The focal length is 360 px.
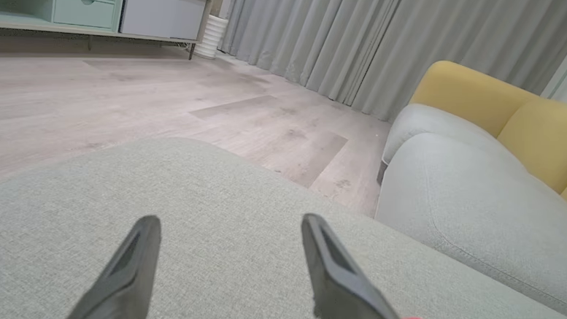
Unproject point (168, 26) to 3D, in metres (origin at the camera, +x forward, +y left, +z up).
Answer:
(2.528, 0.809, 0.940)

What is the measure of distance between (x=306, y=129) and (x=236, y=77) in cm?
97.0

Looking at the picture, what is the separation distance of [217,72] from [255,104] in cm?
68.2

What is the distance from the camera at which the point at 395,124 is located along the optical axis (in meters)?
2.344

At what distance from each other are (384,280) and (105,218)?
26.0 cm

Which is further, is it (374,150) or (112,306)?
(374,150)

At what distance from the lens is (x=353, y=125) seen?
2.987 meters

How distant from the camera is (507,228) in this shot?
2.345 feet

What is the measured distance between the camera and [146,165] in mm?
397

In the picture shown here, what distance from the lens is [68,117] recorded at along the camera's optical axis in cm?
123.4

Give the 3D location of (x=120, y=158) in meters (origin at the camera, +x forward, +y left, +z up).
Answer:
(0.399, 0.191, 0.002)

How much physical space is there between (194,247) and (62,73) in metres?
1.733

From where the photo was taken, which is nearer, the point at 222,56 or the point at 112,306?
the point at 112,306

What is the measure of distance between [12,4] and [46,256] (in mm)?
2064

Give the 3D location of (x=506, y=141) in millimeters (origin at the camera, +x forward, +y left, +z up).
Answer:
(2426, -1368, 104)

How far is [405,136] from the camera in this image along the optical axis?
1.806 meters

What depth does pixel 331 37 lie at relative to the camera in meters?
3.704

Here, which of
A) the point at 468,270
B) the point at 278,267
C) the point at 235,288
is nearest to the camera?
the point at 235,288

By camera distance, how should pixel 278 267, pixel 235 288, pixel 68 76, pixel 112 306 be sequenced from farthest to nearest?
pixel 68 76 > pixel 278 267 > pixel 235 288 > pixel 112 306

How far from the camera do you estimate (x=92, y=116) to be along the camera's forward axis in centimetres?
132.3

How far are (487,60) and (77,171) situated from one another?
3758 mm

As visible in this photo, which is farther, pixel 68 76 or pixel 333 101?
pixel 333 101

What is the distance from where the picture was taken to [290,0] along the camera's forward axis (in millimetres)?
3737
